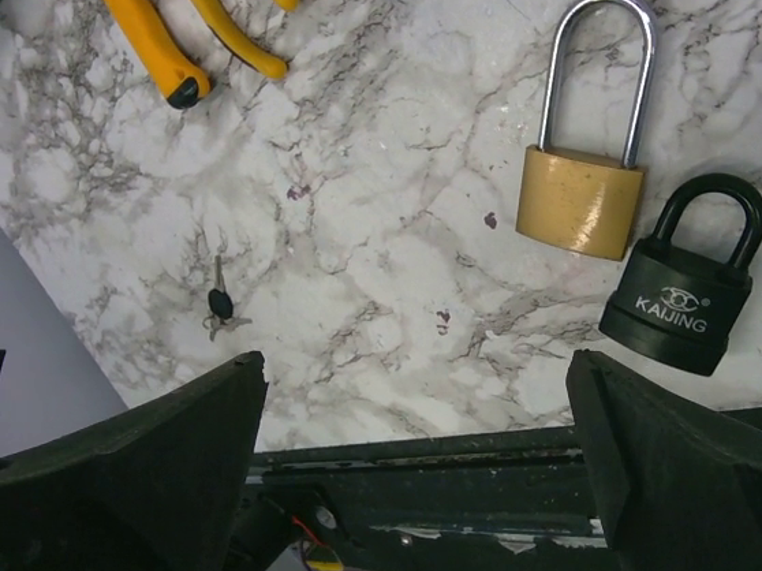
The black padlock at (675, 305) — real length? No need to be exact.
It's about 87 millimetres long.
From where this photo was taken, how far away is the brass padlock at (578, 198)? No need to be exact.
Estimated at 250 millimetres.
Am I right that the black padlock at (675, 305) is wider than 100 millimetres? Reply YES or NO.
NO.
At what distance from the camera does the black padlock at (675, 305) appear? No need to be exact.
About 238 millimetres from the camera.
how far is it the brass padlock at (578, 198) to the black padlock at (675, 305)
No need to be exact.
That's roughly 65 millimetres.
